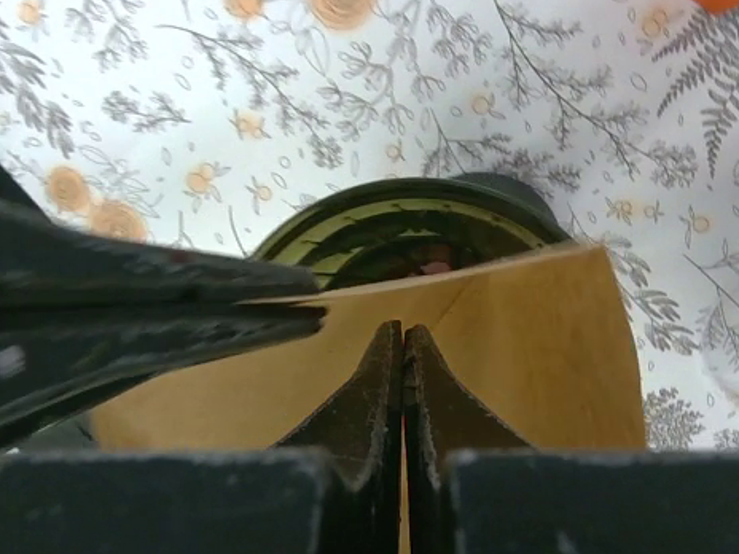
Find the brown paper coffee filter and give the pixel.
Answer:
[542, 343]

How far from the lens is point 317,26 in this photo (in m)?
0.340

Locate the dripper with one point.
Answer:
(398, 223)

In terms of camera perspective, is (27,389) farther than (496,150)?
No

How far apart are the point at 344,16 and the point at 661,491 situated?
1.119ft

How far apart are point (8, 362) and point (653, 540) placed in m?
0.069

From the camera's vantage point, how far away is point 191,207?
0.386 m

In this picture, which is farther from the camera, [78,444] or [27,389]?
[78,444]

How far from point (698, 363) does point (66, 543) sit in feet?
1.226

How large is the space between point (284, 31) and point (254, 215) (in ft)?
0.351

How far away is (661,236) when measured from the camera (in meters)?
0.330

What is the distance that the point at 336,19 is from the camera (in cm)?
33.7

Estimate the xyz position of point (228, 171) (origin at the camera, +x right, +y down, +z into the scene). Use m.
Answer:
(-0.083, -0.063, 0.374)

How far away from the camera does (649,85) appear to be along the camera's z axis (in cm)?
31.1

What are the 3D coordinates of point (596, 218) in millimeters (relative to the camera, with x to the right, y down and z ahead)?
(125, -32, 335)

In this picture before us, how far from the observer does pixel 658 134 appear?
316 mm

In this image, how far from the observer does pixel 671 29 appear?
30.1 cm

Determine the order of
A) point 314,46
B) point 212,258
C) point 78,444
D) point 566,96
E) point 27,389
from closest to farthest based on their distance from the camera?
point 27,389 < point 212,258 < point 566,96 < point 314,46 < point 78,444

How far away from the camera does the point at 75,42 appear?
0.373 meters
